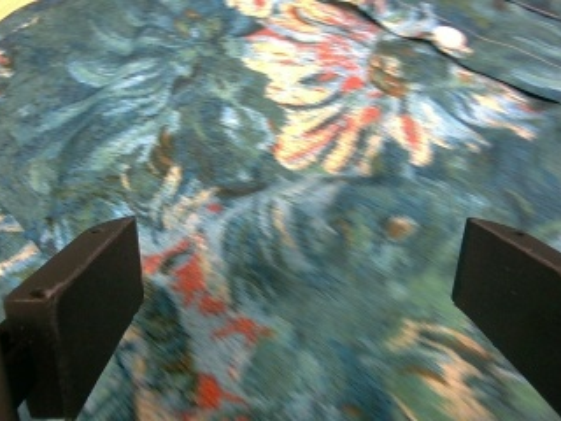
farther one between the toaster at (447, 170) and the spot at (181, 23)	Not in the image.
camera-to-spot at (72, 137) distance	148mm.
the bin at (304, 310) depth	No bin in this image.
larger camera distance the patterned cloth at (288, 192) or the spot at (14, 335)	The patterned cloth at (288, 192).
